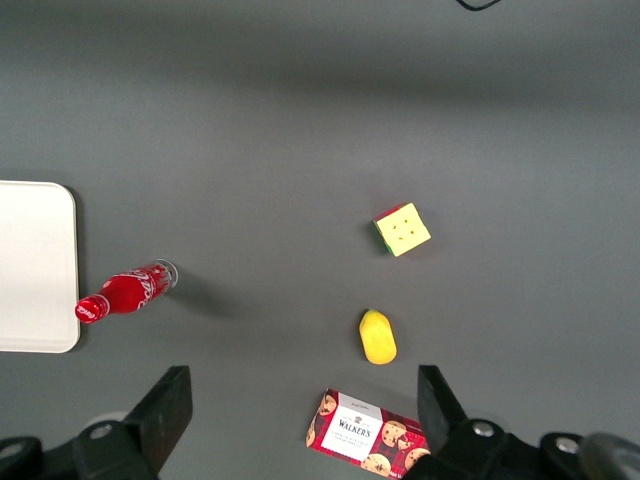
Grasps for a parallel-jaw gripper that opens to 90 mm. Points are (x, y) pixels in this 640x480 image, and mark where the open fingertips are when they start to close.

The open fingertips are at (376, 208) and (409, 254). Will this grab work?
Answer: Yes

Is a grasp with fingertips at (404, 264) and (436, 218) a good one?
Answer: No

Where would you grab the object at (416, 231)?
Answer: [[375, 241], [421, 215]]

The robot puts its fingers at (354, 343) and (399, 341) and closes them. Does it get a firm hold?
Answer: Yes

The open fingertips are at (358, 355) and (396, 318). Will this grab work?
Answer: Yes

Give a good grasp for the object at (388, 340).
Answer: [[355, 339], [395, 328]]

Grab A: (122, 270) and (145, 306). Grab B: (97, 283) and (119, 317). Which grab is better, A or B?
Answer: B

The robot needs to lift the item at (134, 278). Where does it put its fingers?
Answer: [[98, 282], [118, 319]]

